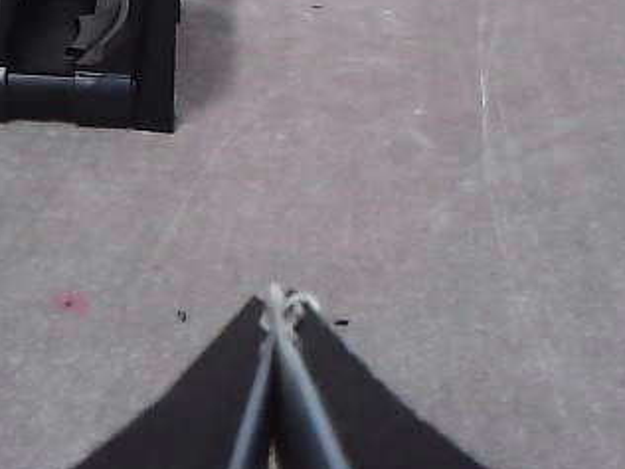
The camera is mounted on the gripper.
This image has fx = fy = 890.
- Would you say pixel [299, 95] sits under 58 centimetres away from the camera? True or false?
- true
- Work out how far pixel [317, 113] is from the camera's viewpoint. Report lengths in centimeters. Round it. Spell it out.
- forty centimetres
- How far from the camera would you say pixel [416, 295] is in centimeters? Round it. Spell it out.
- thirty-one centimetres
- Need the farther of pixel [190, 0] and pixel [297, 347] from the camera.
- pixel [190, 0]
